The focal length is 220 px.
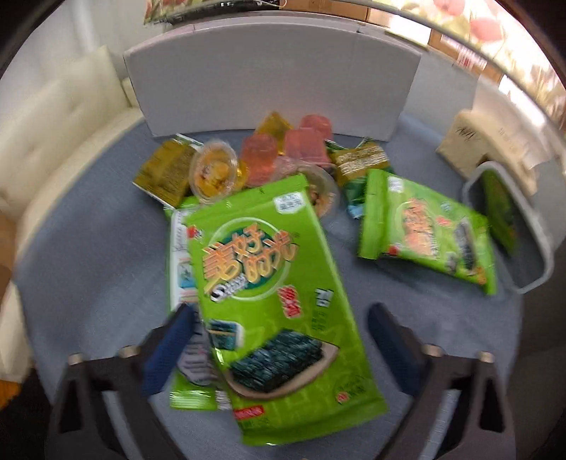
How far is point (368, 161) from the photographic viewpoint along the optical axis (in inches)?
6.49

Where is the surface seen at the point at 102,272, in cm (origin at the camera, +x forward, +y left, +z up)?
(14.0, 15.4, -2.5)

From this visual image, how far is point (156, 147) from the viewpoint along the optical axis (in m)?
0.198

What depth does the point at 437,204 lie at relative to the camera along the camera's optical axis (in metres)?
0.147

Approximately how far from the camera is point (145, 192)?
0.173m

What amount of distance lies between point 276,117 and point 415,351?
0.648 feet

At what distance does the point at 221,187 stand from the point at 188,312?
0.089m

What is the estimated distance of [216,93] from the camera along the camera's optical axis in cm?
17.4

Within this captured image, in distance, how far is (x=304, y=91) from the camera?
176 millimetres

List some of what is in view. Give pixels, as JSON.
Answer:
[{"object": "grey-rimmed container", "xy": [530, 248]}]

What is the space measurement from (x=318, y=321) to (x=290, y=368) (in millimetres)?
26

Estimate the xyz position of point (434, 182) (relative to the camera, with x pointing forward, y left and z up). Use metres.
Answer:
(0.186, -0.168, 0.067)

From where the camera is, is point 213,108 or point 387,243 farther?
point 213,108

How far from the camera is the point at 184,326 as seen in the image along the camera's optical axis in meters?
0.092

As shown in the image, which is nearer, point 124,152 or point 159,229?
point 159,229

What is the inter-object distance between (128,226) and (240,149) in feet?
0.419

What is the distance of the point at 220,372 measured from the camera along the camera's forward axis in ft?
0.303
